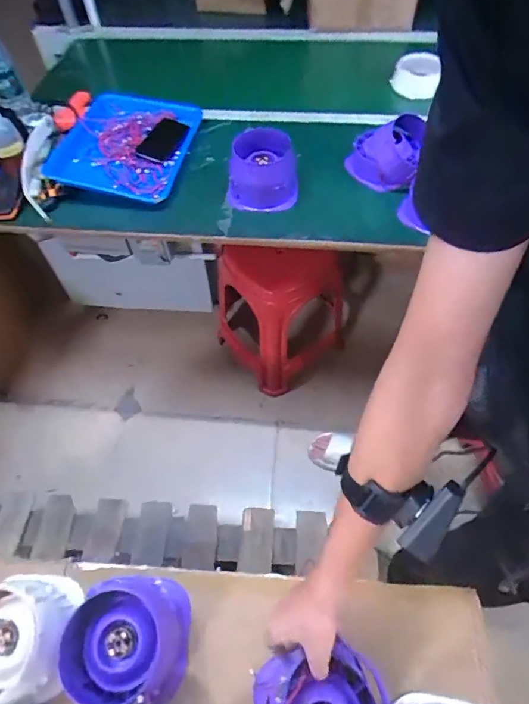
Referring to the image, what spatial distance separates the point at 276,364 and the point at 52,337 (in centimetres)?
75.9

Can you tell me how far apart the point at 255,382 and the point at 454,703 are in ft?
3.396

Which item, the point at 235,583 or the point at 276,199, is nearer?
the point at 235,583

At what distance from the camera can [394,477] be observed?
37.0cm

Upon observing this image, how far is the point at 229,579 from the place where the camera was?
1.985 feet

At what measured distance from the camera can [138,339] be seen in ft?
5.212

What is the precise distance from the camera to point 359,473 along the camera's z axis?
1.247 feet

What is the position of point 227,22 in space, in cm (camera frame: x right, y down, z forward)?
(-10.6, -93.6, 124.5)

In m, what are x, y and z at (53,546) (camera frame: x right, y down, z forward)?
(-0.517, 0.476, 1.075)

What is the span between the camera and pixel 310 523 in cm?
109.4

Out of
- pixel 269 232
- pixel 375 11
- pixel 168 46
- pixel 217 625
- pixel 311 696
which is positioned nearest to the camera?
pixel 311 696

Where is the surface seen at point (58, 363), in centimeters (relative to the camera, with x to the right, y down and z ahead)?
(-71.2, 3.9, 151.4)

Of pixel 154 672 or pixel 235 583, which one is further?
pixel 235 583

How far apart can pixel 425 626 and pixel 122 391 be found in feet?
3.793

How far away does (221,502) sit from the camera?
137.5cm

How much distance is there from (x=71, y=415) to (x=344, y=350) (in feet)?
3.022

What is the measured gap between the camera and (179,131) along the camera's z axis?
3.173 ft

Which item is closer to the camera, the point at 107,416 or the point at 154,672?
the point at 154,672

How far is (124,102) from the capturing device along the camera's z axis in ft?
3.263

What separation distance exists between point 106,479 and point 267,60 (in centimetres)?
128.7

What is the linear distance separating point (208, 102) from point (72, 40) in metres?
0.415

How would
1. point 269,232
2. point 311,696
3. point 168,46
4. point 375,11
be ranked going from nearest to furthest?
point 311,696
point 269,232
point 375,11
point 168,46

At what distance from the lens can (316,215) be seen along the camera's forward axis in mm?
857
